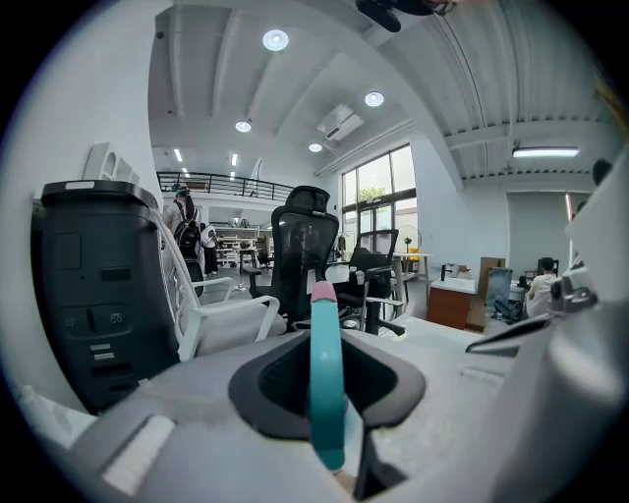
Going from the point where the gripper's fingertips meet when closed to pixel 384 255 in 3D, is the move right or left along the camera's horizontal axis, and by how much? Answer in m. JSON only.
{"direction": "right", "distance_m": 0.549}

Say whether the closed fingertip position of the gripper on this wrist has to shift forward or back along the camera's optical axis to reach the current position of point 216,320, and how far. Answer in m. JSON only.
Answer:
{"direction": "forward", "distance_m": 0.415}

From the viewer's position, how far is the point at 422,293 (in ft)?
8.11

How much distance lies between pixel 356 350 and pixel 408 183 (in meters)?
4.97

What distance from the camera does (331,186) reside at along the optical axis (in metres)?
5.77

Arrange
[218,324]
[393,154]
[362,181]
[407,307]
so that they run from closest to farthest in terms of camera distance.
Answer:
[218,324] < [407,307] < [393,154] < [362,181]

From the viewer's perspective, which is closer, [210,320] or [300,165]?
[210,320]

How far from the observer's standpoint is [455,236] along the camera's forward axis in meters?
2.74

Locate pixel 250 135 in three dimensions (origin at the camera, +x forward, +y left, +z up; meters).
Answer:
(4.316, 2.491, 4.435)

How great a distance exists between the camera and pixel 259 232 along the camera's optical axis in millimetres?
5430

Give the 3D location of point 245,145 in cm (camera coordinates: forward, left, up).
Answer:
(442.1, 266.7, 402.6)

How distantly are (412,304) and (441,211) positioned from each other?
2583 millimetres

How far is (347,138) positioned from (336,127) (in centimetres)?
120.6

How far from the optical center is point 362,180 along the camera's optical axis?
16.641 ft

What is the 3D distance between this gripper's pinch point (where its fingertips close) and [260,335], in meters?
0.55

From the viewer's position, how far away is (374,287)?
1173mm

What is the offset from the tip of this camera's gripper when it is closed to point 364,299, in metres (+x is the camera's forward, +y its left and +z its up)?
(0.818, -0.296, -0.237)

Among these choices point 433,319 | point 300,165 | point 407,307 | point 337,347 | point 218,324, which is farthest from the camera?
point 300,165

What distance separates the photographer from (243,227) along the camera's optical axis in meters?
4.99

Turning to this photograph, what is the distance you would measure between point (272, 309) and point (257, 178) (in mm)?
5864

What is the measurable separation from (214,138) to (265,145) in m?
1.90

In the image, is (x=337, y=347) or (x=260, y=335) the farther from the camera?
(x=260, y=335)

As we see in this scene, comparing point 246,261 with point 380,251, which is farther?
point 246,261

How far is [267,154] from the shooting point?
4936mm

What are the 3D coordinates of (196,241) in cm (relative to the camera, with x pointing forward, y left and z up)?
(139.8, 137.1, 15.6)

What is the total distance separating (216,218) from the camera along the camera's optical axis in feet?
15.73

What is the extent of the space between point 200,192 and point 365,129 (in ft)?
19.23
